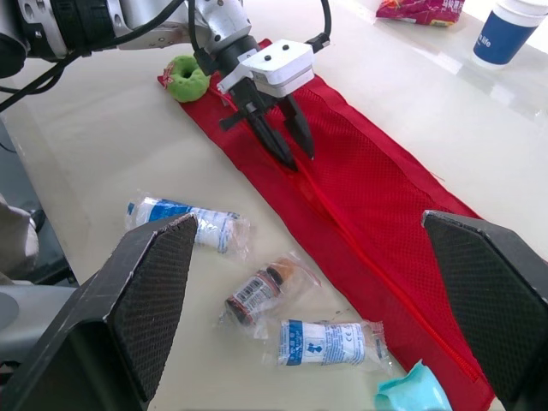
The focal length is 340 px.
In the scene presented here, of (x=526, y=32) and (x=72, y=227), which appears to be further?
(x=526, y=32)

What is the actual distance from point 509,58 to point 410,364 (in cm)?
52.5

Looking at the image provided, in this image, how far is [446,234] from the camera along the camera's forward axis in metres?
0.089

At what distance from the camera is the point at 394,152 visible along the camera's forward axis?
392mm

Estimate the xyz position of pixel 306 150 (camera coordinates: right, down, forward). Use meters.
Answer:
(0.037, -0.060, 0.369)

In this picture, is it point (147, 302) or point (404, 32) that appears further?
point (404, 32)

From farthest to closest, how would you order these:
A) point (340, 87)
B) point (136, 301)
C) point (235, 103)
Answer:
point (340, 87) → point (235, 103) → point (136, 301)

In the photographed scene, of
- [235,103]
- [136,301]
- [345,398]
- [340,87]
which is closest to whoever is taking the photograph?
[136,301]

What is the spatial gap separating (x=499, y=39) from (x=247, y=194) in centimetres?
47.8

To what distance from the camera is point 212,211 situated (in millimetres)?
311

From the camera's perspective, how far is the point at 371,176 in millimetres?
363

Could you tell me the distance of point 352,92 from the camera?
1.545ft

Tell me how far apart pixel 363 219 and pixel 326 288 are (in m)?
0.081

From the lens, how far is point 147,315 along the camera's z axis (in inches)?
2.66

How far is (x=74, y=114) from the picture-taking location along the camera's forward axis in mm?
398

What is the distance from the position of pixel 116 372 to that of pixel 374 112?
0.449 m

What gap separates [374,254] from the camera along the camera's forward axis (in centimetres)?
30.9

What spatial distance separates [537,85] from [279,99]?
0.485 metres

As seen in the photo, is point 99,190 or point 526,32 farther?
point 526,32

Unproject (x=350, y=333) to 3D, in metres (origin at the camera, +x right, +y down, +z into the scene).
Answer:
(0.059, 0.098, 0.253)

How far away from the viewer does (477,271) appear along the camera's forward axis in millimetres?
75

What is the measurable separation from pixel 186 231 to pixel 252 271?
0.697ft

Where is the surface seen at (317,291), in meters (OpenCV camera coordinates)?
(0.038, 0.075, 0.289)
